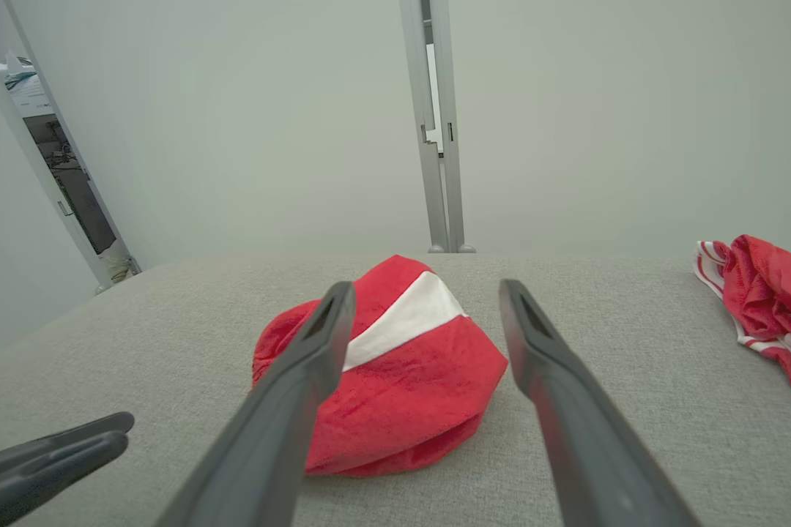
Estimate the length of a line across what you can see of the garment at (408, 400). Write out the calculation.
Physical span ≈ 12.1 cm
Opposite edges: (388, 473), (442, 282)
Apparent span = √((442 - 388)² + (473 - 282)²) = 198 px
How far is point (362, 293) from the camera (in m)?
0.228
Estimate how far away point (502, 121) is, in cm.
68.0
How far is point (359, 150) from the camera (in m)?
0.784
